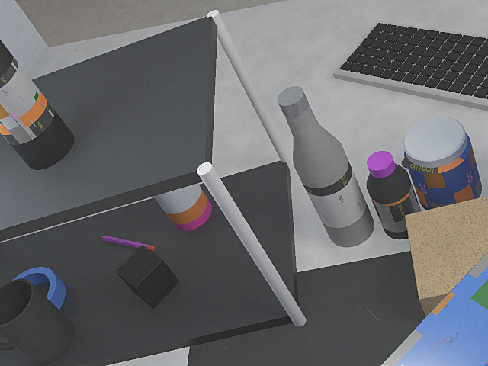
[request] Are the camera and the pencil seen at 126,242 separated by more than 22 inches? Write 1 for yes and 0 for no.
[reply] 1
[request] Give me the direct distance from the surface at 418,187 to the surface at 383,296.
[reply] approximately 5.3 inches
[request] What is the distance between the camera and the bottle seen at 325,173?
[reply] approximately 31.7 inches
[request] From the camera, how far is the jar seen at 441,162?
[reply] approximately 31.7 inches
